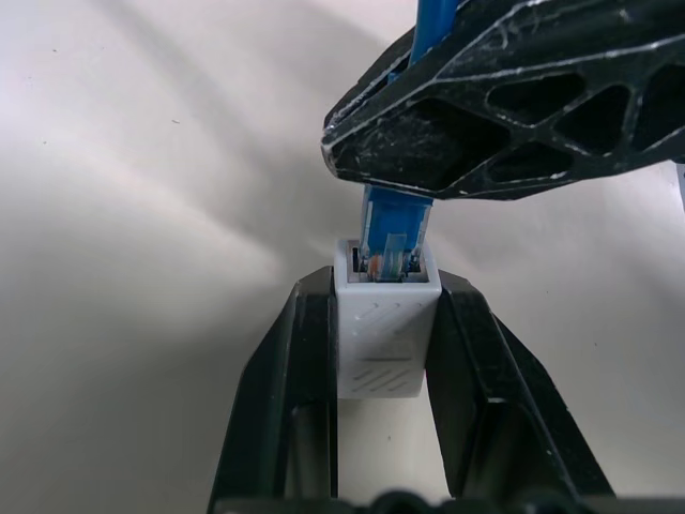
Input: What's the difference between how far point (142, 27) is and how far the small white plastic coupler located at (386, 327) is from the camera, in cm?
Output: 5.6
Input: What's the difference between how far point (169, 100) is and how far point (292, 310) is from the camera, in cm?
Output: 5.4
Input: What's the difference between how far point (143, 207) is and how far point (389, 281) is from the camera, in cm?
Output: 2.6
Input: Give me the range from the camera to point (415, 276). Answer in cm.
Output: 8.2
Input: How far is point (331, 154) from me, looking through this camera, in cm?
Output: 6.5
Input: How much is the distance from the small white plastic coupler located at (386, 327) to point (292, 310), in cm?
Output: 2.0
